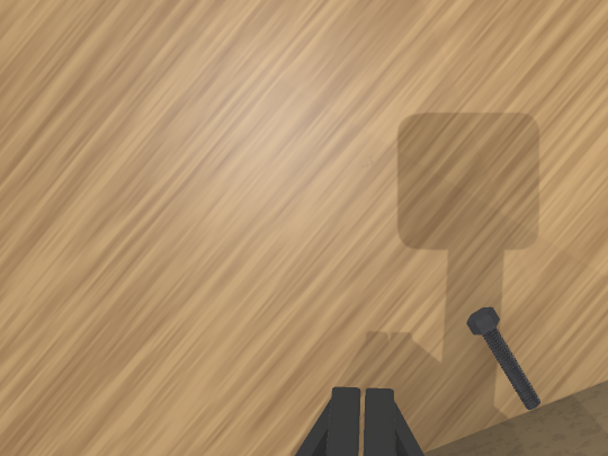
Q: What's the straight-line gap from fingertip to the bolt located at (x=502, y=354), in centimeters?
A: 6.5 centimeters
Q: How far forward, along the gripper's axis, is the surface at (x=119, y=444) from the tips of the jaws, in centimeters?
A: 4.0 centimeters
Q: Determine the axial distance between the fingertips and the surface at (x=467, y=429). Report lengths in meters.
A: 0.044 meters
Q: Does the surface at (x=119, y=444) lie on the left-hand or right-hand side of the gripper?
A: left
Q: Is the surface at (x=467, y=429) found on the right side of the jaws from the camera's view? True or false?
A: true
